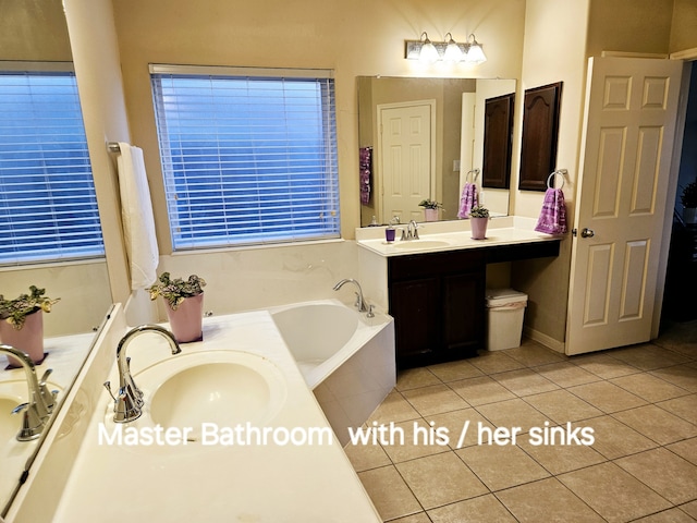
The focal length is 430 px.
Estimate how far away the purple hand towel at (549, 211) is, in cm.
299.4
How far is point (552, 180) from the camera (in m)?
3.031
